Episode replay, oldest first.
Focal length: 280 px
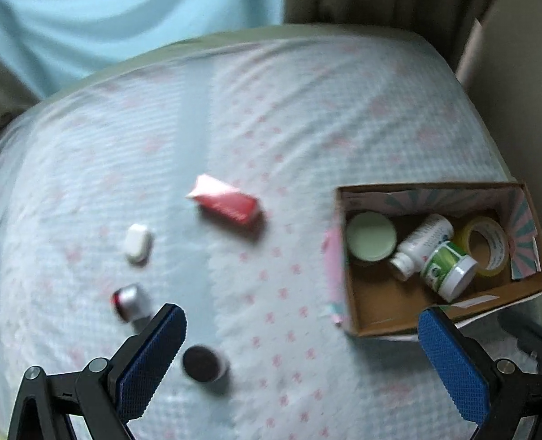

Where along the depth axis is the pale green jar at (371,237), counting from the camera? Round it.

About 13 inches from the camera.

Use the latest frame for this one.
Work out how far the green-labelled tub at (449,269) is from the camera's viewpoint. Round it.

It's about 11 inches away.

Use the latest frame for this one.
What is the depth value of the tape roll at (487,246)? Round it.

Depth: 14 inches.

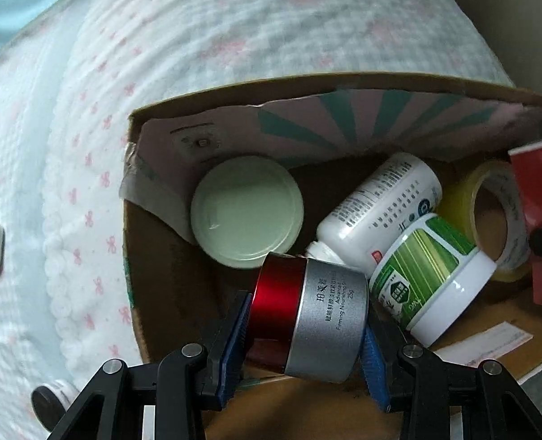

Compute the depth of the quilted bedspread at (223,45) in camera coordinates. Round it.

It's roughly 11 inches from the lens.

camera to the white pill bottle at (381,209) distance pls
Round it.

That's 5 inches.

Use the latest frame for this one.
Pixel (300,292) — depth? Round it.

Approximately 4 inches.

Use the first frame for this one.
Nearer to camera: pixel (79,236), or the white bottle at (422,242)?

The white bottle at (422,242) sits closer.

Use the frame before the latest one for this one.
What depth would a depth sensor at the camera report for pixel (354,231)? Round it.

I'd estimate 13 inches.

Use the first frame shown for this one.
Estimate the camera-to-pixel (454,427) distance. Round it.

Somewhere near 10 inches.

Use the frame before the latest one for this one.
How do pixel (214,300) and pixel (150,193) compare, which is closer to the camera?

Pixel (214,300) is nearer the lens.

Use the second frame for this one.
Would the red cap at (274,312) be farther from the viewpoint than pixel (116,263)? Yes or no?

no

